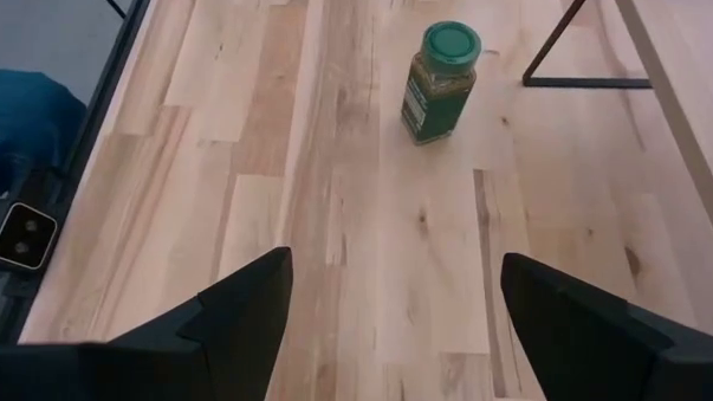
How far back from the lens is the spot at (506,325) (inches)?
Approx. 12.0 inches
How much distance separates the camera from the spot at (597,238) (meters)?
Approx. 0.339 meters
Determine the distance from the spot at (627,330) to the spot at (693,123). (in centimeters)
Approx. 22.0 centimeters
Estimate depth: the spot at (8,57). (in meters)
Approx. 1.348 meters
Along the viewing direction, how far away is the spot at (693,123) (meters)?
Approx. 0.213 meters
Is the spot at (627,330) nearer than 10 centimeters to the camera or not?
Yes
